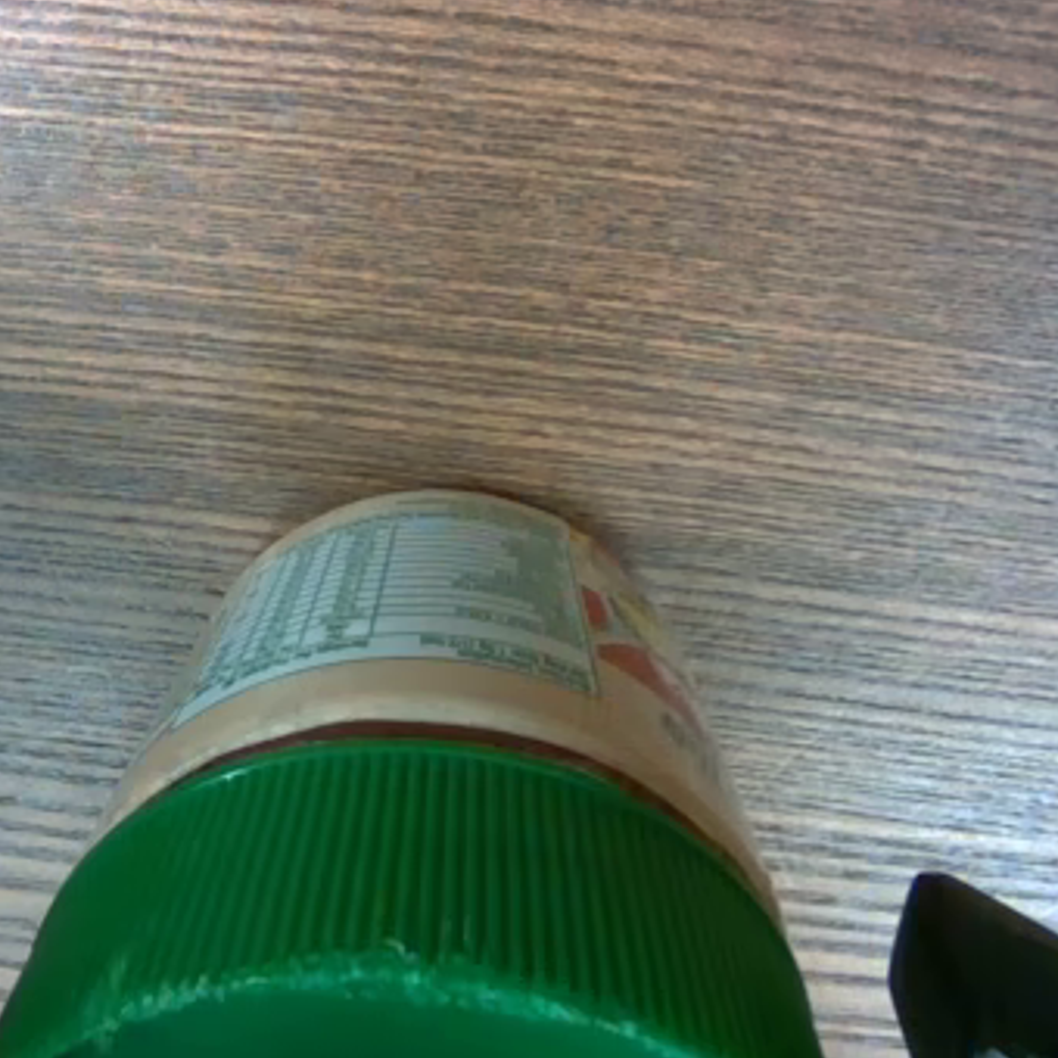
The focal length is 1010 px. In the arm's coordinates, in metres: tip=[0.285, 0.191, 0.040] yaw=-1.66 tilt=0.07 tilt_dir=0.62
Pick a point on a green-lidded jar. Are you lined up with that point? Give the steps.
Green-lidded jar: at (415, 910)
Where the gripper would land: (429, 663)
Gap right in the image ≈ 0.002 m
Gap up in the image ≈ 0.022 m (measured in the arm's xy plane; from this camera angle, the point appears below the landing spot)
Image right, in the arm's axes = (cos(yaw), sin(yaw)) = (cos(-1.66), sin(-1.66)) = (-0.089, -0.996)
Image up, in the arm's axes = (-sin(yaw), cos(yaw)) = (0.996, -0.089)
Move = gap right · image right + gap up · image up = 0.002 · (-0.089, -0.996) + 0.022 · (0.996, -0.089) = (0.022, -0.004) m
New position = tip + move = (0.285, 0.191) + (0.022, -0.004) = (0.307, 0.187) m
Length of the move = √(0.022² + (-0.004)²) = 0.022 m
Lined up (within 0.02 m)? 0.022 ≥ 0.02, so no
